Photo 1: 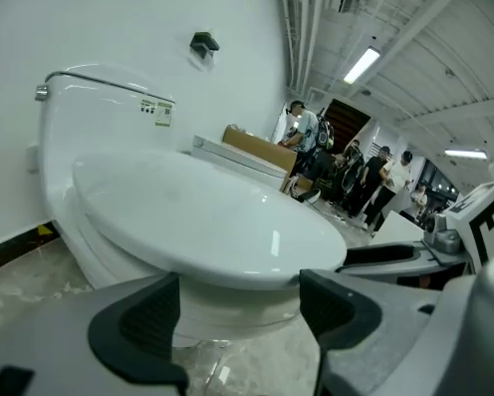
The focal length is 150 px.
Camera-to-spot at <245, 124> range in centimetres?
205.5 centimeters
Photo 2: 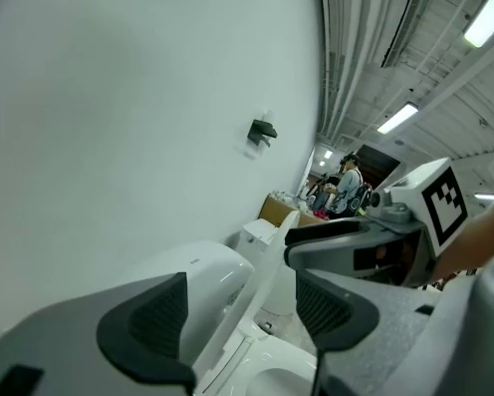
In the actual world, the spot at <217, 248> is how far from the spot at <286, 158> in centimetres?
151.9 centimeters
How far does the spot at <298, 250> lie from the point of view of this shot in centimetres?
11.8 centimeters
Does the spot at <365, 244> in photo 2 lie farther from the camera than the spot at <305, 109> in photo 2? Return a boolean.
false
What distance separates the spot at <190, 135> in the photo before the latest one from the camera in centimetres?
106.0 centimeters
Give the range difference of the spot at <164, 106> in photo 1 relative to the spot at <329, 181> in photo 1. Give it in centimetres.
-318.4 centimeters
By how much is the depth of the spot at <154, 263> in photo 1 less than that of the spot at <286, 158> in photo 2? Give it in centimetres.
160.3 centimeters
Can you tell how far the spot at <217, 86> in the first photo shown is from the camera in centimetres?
106.9 centimeters
